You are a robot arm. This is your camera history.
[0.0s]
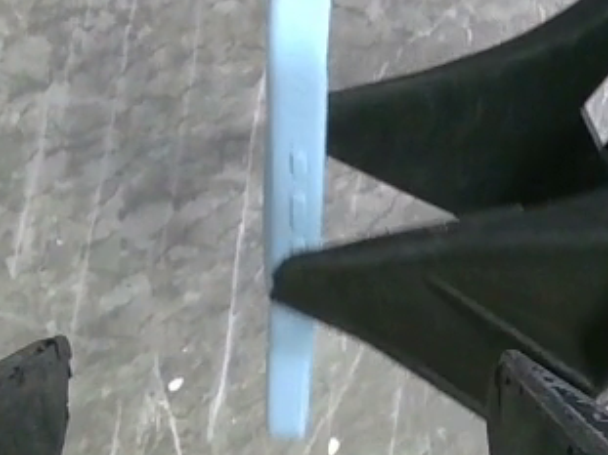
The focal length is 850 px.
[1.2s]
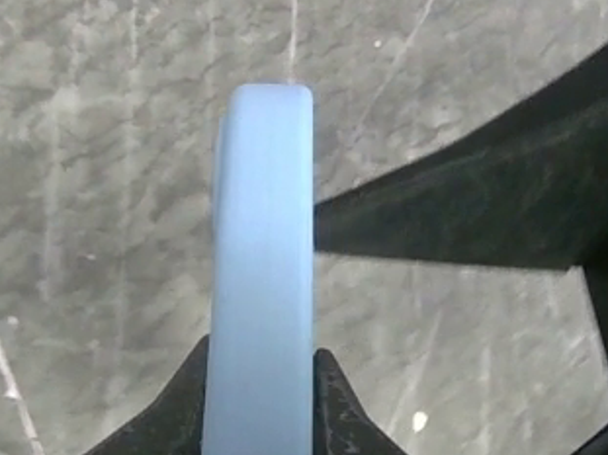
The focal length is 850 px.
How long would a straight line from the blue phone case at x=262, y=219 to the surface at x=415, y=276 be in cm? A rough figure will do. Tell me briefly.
Somewhere around 31 centimetres.

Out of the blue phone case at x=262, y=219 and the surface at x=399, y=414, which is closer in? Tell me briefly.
The blue phone case at x=262, y=219 is closer.

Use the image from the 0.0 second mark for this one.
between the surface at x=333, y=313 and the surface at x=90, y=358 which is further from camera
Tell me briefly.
It would be the surface at x=90, y=358.

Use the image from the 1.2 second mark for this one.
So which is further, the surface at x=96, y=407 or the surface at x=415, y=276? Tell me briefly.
The surface at x=415, y=276 is further.

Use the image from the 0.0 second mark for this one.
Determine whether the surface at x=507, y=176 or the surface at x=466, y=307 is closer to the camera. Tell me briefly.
The surface at x=466, y=307, it seems.

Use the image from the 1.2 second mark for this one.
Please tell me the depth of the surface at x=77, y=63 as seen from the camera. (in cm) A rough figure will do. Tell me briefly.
31 centimetres or so.

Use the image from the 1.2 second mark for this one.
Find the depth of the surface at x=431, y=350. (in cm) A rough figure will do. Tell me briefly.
That's 41 centimetres.

